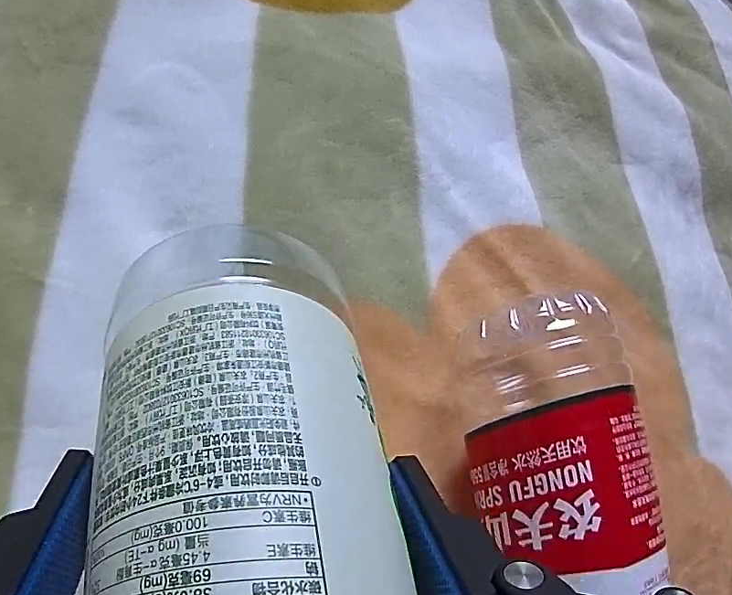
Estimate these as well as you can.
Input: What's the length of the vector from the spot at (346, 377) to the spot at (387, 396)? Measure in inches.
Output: Approximately 3.2 inches.
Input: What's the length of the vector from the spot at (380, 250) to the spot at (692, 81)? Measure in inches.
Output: Approximately 11.9 inches.
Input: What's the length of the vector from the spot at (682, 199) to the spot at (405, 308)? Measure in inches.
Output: Approximately 8.2 inches.
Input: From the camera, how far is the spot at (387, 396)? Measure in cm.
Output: The camera is 19.4 centimetres from the spot at (387, 396).
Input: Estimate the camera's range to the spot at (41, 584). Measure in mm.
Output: Approximately 68 millimetres.
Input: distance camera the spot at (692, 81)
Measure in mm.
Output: Close to 340 millimetres.
